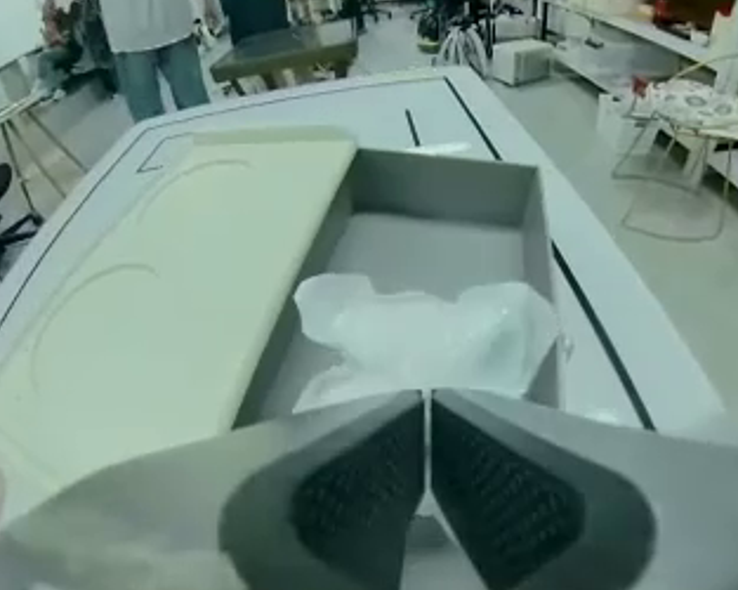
Estimate, in the real 3D scene, the distance from the spot at pixel (128, 352) to the spot at pixel (232, 357). Report lengths in cm. Answer in JSON.
=> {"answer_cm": 4.6}
Please compute the straight-line distance between the spot at pixel (510, 90) and the spot at pixel (251, 359). Report lengths in cm. Answer in JSON.
=> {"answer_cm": 259.8}
Give the depth of the spot at pixel (505, 182) relative to the camera. Report lengths in cm. Answer in JSON.
=> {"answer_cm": 20.9}
Judging from the image, how far is the spot at pixel (423, 211) from the spot at pixel (505, 182) (cm)? Answer in JSON.
=> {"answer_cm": 6.3}
For this image, determine the depth of the spot at pixel (510, 90). Report lengths in cm. Answer in JSON.
=> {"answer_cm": 206.2}
Give the depth of the spot at pixel (378, 135) relative to the camera. Report lengths in cm. Answer in JSON.
=> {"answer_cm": 37.4}
